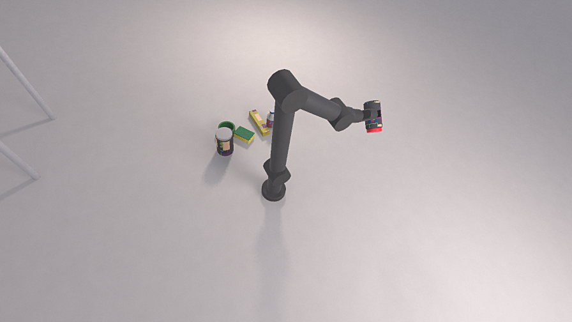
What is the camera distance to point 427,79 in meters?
2.092

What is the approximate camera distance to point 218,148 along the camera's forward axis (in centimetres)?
139.4

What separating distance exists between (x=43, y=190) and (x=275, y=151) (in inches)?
42.27

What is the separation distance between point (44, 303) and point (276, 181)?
947mm

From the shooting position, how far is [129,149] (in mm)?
1384

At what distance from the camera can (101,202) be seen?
120.3 centimetres

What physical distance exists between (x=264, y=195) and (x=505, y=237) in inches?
48.52

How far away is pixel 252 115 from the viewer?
5.198ft

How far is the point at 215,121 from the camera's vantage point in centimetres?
156.9

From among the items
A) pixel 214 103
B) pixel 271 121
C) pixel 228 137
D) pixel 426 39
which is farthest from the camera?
pixel 426 39

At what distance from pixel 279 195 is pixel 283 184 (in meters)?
0.066

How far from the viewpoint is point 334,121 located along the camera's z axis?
1.018m

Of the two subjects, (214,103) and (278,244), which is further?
(214,103)

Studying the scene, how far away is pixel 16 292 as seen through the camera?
0.971 metres

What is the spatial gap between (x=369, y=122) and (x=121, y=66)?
1.599 meters

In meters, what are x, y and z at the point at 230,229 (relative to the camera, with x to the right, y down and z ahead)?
(-0.251, 0.305, 1.206)

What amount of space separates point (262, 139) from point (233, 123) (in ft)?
0.613

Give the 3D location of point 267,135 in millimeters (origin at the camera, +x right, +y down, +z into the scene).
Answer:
(-109, -149, 1552)

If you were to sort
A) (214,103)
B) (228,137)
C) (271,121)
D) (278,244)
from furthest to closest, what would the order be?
(214,103) → (271,121) → (228,137) → (278,244)

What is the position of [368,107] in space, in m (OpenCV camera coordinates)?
(0.371, -0.242, 1.206)

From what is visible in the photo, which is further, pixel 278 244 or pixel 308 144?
pixel 308 144

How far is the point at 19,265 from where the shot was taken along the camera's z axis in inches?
40.23

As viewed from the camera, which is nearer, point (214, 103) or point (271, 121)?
point (271, 121)
